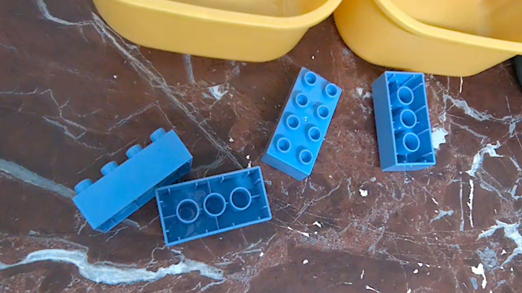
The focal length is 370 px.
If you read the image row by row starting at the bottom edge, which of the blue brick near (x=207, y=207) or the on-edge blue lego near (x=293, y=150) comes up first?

The blue brick.

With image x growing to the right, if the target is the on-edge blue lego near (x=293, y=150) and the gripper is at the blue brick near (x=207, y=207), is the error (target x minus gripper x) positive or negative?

Positive.

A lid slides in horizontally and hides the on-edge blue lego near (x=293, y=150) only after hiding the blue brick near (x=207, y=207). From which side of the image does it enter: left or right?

Left.

